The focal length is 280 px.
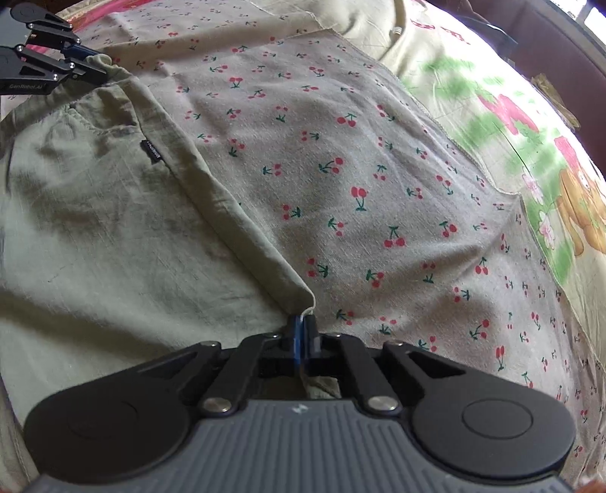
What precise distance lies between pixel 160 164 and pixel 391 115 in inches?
7.49

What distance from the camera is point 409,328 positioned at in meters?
0.15

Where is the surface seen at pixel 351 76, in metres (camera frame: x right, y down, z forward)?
(0.049, -0.168, 0.224)

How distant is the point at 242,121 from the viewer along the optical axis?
0.618 ft

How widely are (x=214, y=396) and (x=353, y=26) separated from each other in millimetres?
399

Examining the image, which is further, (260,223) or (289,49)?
(289,49)

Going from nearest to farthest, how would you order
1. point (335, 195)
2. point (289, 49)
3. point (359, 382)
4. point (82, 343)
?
point (359, 382) < point (82, 343) < point (335, 195) < point (289, 49)

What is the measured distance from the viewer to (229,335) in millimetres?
145

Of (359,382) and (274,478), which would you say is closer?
(274,478)

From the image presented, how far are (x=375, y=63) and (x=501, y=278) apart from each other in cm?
24.4

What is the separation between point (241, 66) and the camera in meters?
0.23

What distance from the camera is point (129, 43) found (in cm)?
19.5

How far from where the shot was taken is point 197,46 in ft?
0.72

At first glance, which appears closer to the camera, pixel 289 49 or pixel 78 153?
pixel 78 153

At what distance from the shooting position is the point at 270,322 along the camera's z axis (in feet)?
0.50

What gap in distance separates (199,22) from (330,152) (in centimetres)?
27.2

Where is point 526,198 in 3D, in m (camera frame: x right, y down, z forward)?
(0.242, -0.060, 0.224)

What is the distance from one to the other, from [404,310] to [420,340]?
21 mm

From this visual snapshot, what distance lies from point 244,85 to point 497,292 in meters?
0.26

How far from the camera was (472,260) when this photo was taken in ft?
0.55

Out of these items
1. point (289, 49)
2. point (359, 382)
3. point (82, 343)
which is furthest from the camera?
point (289, 49)

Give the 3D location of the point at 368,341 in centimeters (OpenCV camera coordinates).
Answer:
(3.9, 4.8, 14.9)

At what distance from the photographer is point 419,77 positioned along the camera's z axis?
27.4cm
